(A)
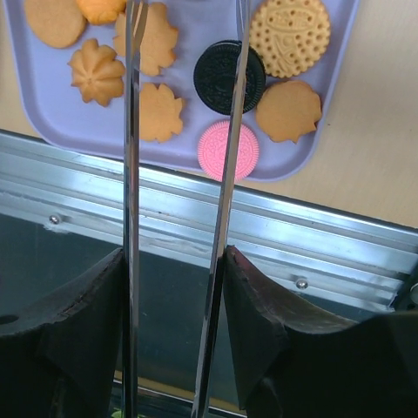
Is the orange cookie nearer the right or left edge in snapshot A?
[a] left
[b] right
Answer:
[a]
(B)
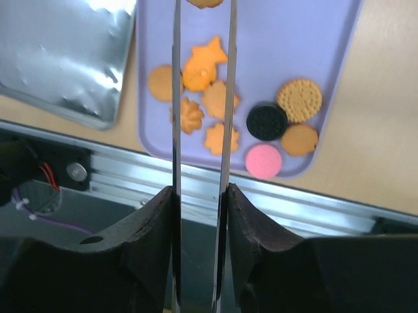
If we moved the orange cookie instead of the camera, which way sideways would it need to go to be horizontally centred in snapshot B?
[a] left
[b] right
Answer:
[a]
